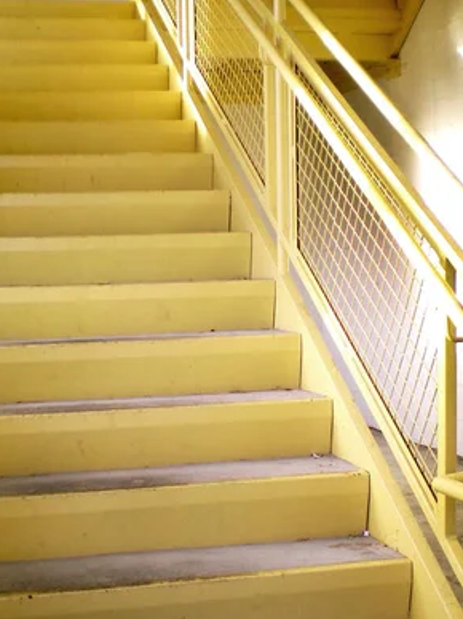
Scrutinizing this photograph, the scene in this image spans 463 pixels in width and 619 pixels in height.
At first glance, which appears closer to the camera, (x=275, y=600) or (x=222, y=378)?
(x=275, y=600)

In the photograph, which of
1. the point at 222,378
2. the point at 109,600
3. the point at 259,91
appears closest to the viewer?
the point at 109,600

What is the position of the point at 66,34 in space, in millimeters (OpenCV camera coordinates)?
(-961, -1593, 5511)

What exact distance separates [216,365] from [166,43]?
2577mm

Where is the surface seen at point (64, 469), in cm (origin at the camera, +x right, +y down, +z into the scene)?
(-52, 50, 291)

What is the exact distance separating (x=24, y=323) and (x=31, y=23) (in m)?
2.71

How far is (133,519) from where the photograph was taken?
270cm

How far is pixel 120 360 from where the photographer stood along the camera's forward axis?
322cm

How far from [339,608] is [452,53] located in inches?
158

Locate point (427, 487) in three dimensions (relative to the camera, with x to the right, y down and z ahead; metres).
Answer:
(0.54, 0.49, 2.61)

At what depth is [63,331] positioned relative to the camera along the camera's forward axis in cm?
345

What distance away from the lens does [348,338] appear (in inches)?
120

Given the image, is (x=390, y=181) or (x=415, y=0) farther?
(x=415, y=0)

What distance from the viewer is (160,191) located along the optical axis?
414 cm

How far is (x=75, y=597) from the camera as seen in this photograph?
2.40 metres

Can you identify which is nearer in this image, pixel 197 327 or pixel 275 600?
pixel 275 600

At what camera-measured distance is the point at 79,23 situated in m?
5.55

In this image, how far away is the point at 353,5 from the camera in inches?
238

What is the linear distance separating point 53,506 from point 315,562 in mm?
755

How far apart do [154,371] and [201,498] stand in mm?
643

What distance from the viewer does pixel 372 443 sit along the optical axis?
2.88 meters

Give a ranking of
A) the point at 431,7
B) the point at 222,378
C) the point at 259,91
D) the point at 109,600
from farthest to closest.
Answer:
1. the point at 431,7
2. the point at 259,91
3. the point at 222,378
4. the point at 109,600

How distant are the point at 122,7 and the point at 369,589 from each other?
4372 mm
